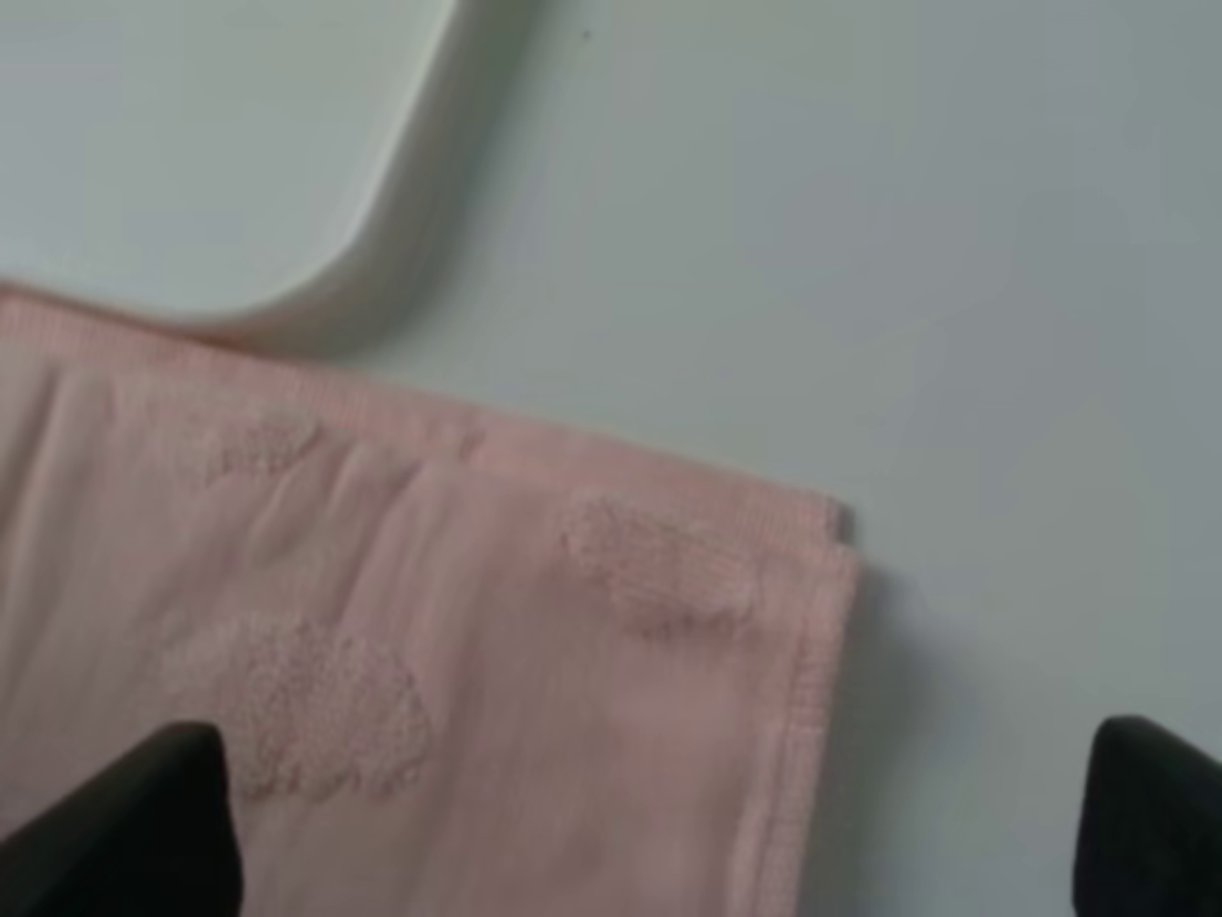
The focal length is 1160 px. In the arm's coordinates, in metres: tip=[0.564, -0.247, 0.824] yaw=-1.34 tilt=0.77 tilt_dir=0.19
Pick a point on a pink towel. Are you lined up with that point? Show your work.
Pink towel: at (531, 686)
Going straight down, the gripper lands at: (595, 818)
Error right in the picture ≈ -0.011 m
Error up in the picture ≈ 0.022 m
Picture right, in the arm's axes = (cos(yaw), sin(yaw)) = (cos(-1.34), sin(-1.34)) = (0.229, -0.973)
Picture up, in the arm's axes = (-sin(yaw), cos(yaw)) = (0.973, 0.229)
Move = error right · picture right + error up · picture up = -0.011 · (0.229, -0.973) + 0.022 · (0.973, 0.229) = (0.019, 0.016) m
Goal = tip + move = (0.564, -0.247) + (0.019, 0.016) = (0.583, -0.231) m
Distance to move = √(0.019² + 0.016²) = 0.025 m
Lined up (within 0.02 m)? 0.025 ≥ 0.02, so no
